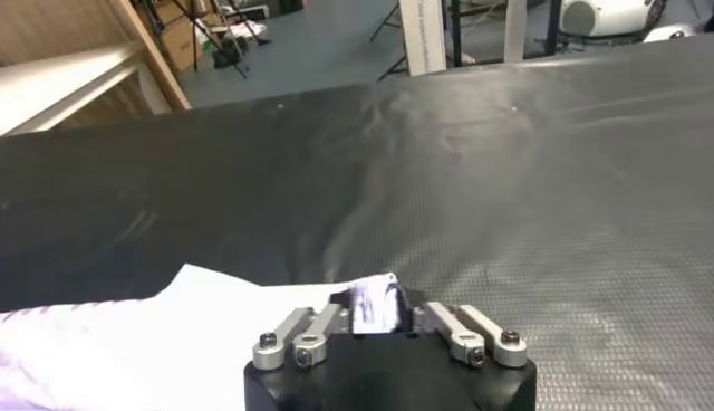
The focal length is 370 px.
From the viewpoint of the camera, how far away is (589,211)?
9.87 inches

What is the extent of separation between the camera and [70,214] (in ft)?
1.30

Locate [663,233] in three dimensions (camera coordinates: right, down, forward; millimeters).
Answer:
(189, 14, 225)

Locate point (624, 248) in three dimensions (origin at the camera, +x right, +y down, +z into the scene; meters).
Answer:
(0.164, 0.022, 0.224)

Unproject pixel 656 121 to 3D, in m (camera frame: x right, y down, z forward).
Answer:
(0.250, -0.076, 0.304)

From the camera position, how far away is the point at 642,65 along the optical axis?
14.64 inches

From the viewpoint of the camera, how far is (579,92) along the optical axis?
1.183 ft

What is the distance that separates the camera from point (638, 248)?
0.729 feet

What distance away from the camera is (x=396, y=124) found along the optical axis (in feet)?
1.27

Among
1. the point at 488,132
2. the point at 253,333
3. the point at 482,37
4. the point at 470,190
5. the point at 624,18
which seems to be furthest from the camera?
the point at 482,37

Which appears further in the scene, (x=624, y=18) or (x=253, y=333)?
(x=624, y=18)

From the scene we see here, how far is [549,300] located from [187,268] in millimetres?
255

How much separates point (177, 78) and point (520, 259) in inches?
157.06

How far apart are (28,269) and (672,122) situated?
22.90 inches

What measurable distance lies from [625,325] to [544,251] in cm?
5.9

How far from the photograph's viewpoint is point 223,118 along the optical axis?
19.50 inches

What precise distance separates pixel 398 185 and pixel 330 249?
0.08 m

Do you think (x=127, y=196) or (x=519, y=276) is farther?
(x=127, y=196)

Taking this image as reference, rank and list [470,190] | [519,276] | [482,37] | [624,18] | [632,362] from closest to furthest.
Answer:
[632,362]
[519,276]
[470,190]
[624,18]
[482,37]

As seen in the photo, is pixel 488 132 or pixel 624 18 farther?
pixel 624 18

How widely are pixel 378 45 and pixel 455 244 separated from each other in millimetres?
3135

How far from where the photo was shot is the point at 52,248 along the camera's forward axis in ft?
1.17

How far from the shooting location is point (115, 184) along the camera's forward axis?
425mm
